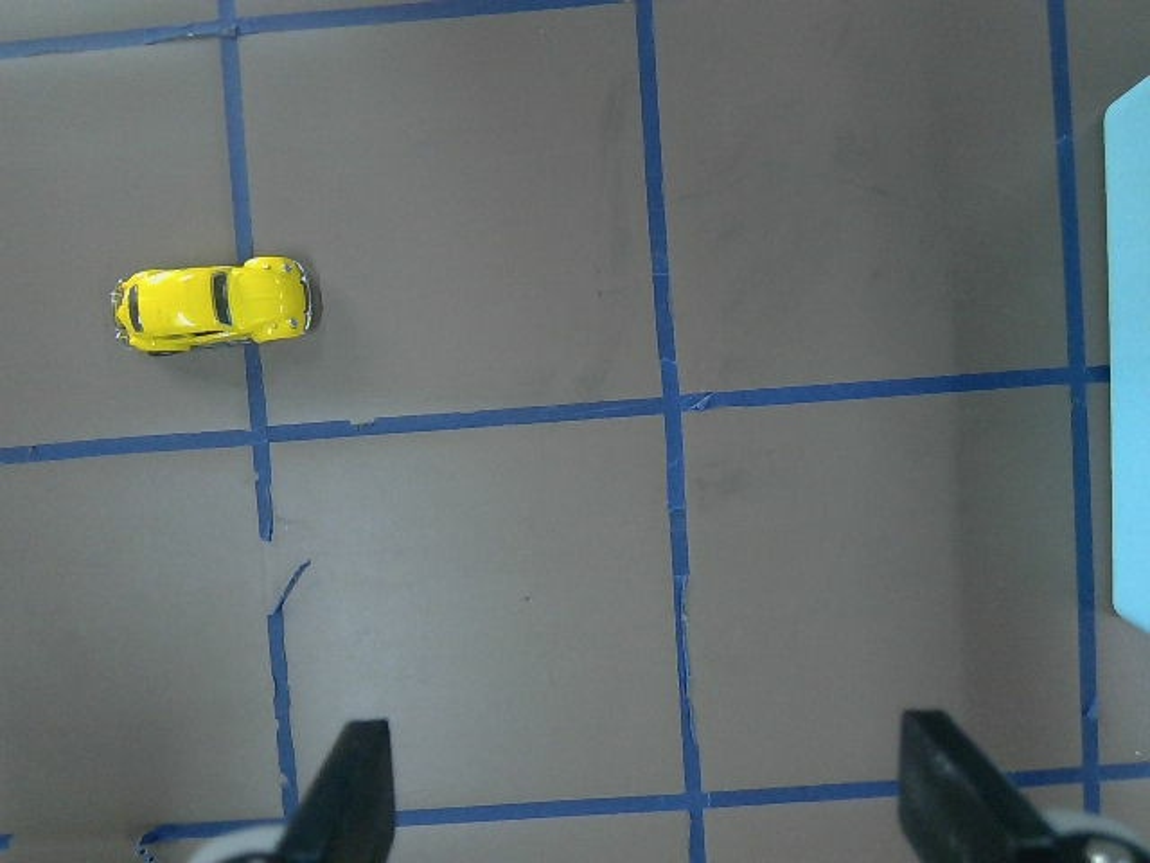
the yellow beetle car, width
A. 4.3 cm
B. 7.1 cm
A
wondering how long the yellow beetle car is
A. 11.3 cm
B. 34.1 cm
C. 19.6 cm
A
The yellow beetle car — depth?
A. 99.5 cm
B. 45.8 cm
B
